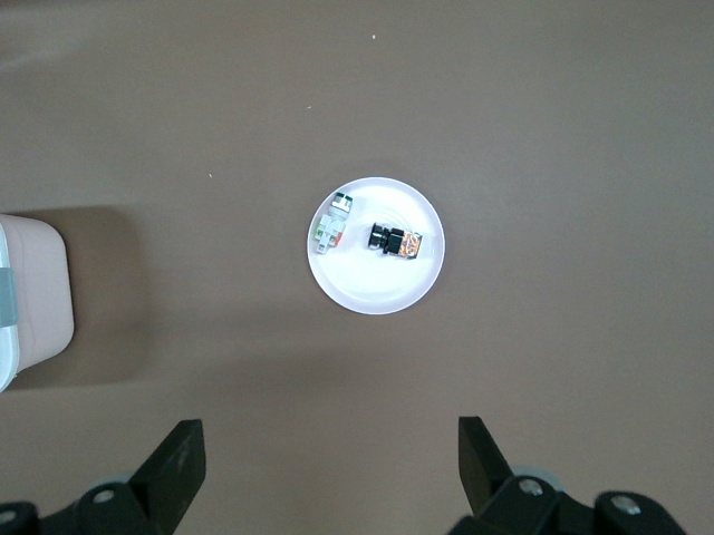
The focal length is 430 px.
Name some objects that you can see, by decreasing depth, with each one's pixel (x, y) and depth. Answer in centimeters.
- white round plate: [362, 280]; 60.1 cm
- black cylindrical component: [379, 234]; 56.8 cm
- white plastic container: [36, 311]; 53.0 cm

